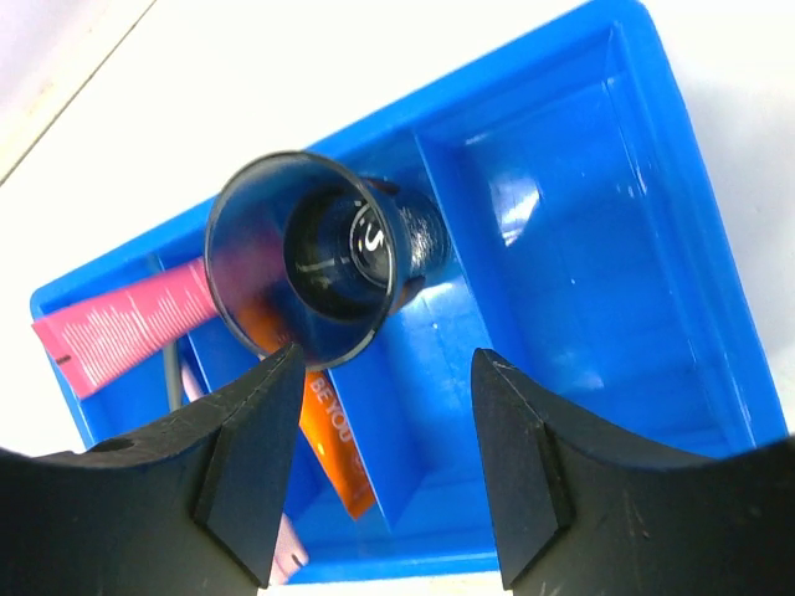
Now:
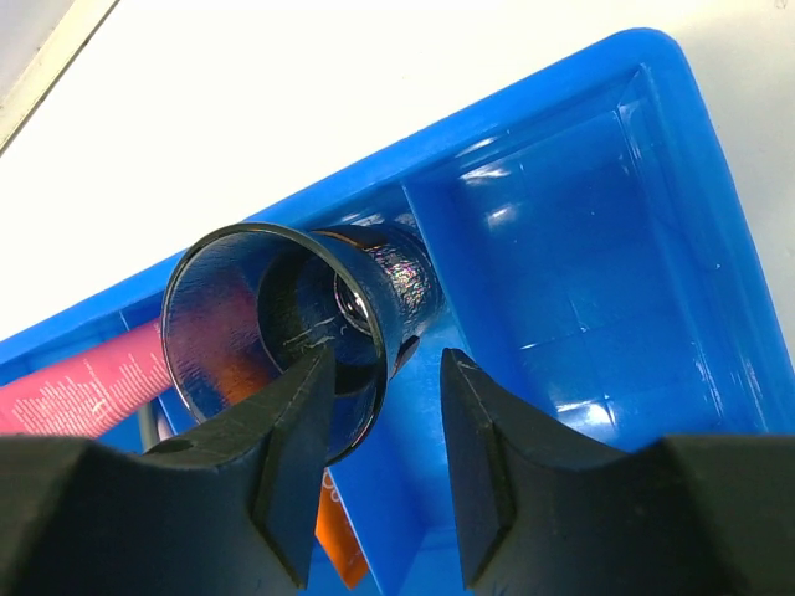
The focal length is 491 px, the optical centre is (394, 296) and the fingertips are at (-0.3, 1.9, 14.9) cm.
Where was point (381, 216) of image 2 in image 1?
[393, 171]
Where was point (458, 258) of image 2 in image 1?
[465, 214]
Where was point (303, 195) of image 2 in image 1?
[328, 140]
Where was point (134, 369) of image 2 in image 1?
[170, 303]
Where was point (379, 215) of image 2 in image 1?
[390, 169]
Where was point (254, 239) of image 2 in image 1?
[285, 173]
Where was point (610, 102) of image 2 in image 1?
[596, 72]
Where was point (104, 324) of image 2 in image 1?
[143, 265]
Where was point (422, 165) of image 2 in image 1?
[433, 115]
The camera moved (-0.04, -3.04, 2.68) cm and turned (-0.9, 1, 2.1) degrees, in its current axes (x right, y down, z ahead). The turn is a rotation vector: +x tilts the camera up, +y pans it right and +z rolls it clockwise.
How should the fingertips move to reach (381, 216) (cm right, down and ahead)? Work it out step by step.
Same point in image 1: (393, 171)
Lens distortion: small
Without the rotation = (393, 171) rotated by (0.9, -1, -2.1) degrees = (380, 163)
Shift in y = 163 - 216 = -53 px
Pixels from centre = 163 - 296 = -133 px
Depth = (focal length · move down - pixels from centre · move ahead) / shift = (491 · (-3.04) - (-133) · 2.68) / (-53) = (-1492.64 - (-356.44)) / (-53) = -1136.2 / (-53) = 21.4 cm
Right of the camera = (x - centre x) · depth / focal length = (381 - 394) · 21.4 / 491 = -0.6 cm
Down from the camera = (y - centre y) · depth / focal length = (216 - 296) · 21.4 / 491 = -3.5 cm
Offset = (right, down, depth) - fingertips = (-0.6, -3.5, 21.4) - (-0.3, 1.9, 14.9) = (-0.3, -5.4, 6.5) cm
Between the fingers? no
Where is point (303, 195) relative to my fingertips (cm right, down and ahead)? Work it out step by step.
Same point in image 1: (328, 140)
Lens distortion: small
Without the rotation = (328, 140) rotated by (0.9, -1, -2.1) degrees = (313, 134)
Shift in y = 134 - 195 = -61 px
Pixels from centre = 134 - 296 = -162 px
Depth = (focal length · move down - pixels from centre · move ahead) / shift = (491 · (-3.04) - (-162) · 2.68) / (-61) = (-1492.64 - (-434.16)) / (-61) = -1058.48 / (-61) = 17.4 cm
Right of the camera = (x - centre x) · depth / focal length = (303 - 394) · 17.4 / 491 = -3.2 cm
Down from the camera = (y - centre y) · depth / focal length = (195 - 296) · 17.4 / 491 = -3.6 cm
Offset = (right, down, depth) - fingertips = (-3.2, -3.6, 17.4) - (-0.3, 1.9, 14.9) = (-2.9, -5.5, 2.5) cm
Between the fingers? no
